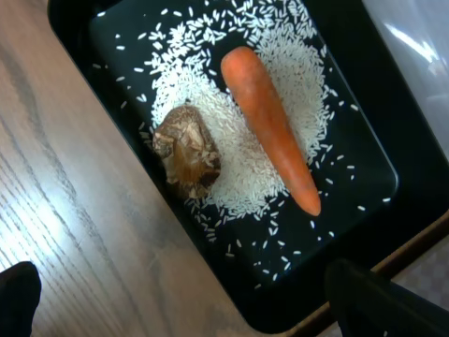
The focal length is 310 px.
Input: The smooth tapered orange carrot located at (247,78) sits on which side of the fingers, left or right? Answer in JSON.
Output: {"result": "right"}
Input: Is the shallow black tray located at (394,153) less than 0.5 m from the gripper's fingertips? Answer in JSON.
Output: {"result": true}
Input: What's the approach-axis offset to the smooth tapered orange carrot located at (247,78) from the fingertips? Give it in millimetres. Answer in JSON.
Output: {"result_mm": 145}
